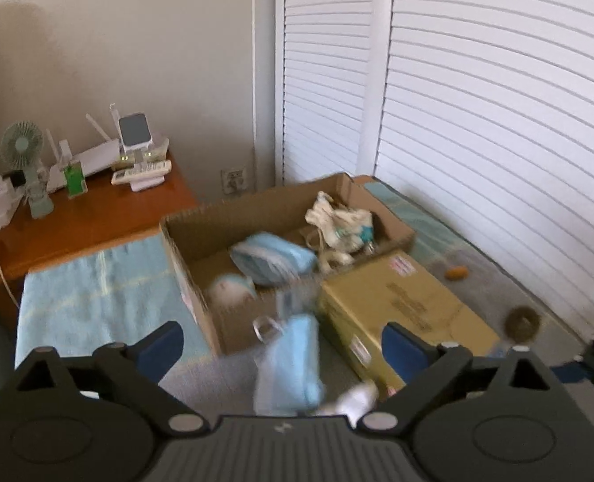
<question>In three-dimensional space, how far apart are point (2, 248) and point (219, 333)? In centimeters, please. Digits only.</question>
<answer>56</answer>
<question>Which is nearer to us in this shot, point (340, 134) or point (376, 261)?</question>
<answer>point (376, 261)</answer>
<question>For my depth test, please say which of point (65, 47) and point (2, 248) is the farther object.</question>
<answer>point (65, 47)</answer>
